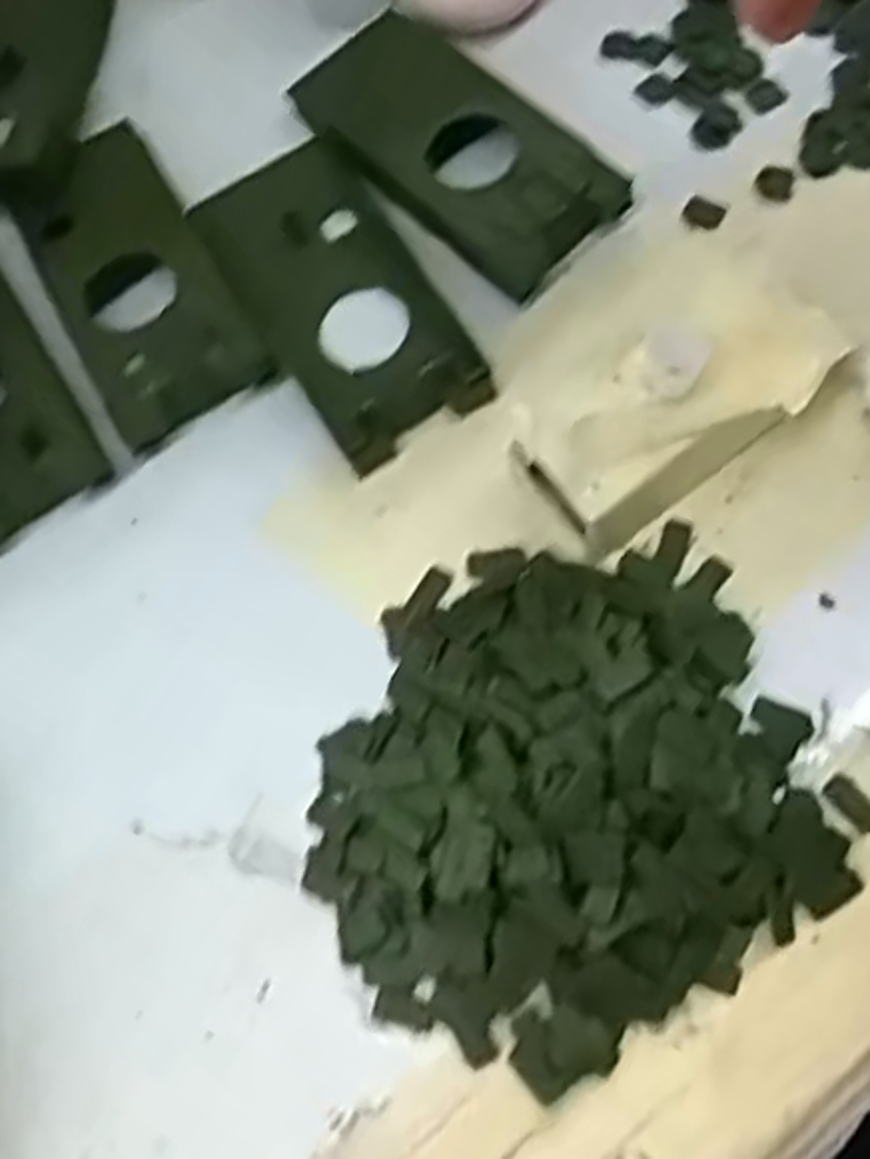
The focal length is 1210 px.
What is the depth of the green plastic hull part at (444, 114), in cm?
35.2
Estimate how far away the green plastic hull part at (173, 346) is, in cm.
34.5
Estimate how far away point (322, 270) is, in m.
0.334
